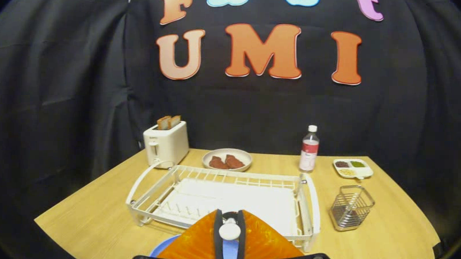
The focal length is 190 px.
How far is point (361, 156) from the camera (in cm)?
78.2
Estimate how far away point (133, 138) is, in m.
0.984
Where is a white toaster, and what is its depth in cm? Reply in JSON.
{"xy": [166, 142], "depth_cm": 62.7}
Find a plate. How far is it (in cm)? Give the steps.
Location: (221, 152)
Opposite edges: (202, 160), (252, 160)
Apparent size = 252 − 202 = 50 px
Actual size ≈ 19.9 cm
Depth = focal length × actual size ÷ apparent size = 190 × 19.9 ÷ 50 = 75.6 cm
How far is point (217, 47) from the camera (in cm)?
80.2
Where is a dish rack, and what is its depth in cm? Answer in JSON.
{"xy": [193, 191], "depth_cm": 52.0}
